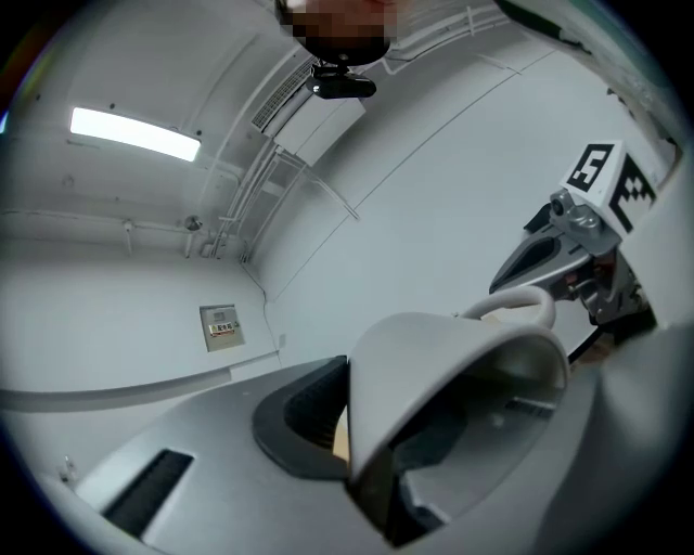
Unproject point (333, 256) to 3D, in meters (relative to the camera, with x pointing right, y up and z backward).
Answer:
(-0.156, 0.211, -1.626)

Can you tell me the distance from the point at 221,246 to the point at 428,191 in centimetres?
265.7

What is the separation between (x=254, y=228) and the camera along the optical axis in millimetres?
2181

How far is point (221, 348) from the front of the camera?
152.0 cm

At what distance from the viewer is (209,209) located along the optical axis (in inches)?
61.51

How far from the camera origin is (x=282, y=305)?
2.087 m

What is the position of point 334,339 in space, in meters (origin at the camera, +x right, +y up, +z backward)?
(-0.147, -0.639, -1.608)

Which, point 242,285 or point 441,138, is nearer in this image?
point 441,138

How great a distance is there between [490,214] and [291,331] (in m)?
2.334

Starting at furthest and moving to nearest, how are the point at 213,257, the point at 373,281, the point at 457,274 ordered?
the point at 213,257 → the point at 373,281 → the point at 457,274

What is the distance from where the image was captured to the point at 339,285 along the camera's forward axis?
1.579 meters

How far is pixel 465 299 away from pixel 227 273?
2859mm

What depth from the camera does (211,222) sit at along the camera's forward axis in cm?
169.6

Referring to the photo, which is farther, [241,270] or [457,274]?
[241,270]

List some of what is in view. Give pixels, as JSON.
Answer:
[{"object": "cup", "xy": [434, 370]}]

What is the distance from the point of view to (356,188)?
1.483 metres

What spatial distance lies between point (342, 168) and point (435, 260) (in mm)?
1352

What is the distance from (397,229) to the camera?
1.268 m
